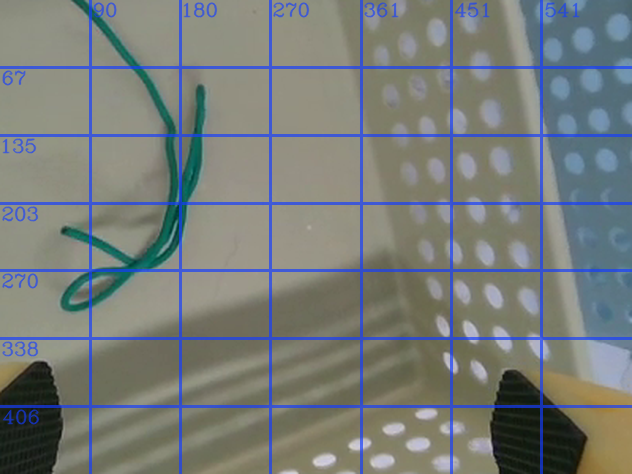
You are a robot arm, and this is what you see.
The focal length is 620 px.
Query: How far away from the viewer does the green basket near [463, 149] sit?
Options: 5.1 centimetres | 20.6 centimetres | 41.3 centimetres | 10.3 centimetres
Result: 20.6 centimetres
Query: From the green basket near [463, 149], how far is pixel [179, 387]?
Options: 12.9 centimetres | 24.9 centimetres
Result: 12.9 centimetres
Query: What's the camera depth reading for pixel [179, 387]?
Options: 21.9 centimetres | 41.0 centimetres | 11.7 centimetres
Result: 21.9 centimetres
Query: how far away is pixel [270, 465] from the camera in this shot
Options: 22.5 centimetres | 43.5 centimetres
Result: 22.5 centimetres
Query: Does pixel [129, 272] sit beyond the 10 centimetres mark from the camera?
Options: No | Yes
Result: Yes
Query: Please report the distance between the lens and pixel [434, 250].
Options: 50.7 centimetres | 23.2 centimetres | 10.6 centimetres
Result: 23.2 centimetres
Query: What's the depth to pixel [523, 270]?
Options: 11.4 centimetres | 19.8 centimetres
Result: 19.8 centimetres
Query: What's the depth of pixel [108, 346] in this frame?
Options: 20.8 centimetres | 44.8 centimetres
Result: 20.8 centimetres
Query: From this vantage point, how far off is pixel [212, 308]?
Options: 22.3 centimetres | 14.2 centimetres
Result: 22.3 centimetres
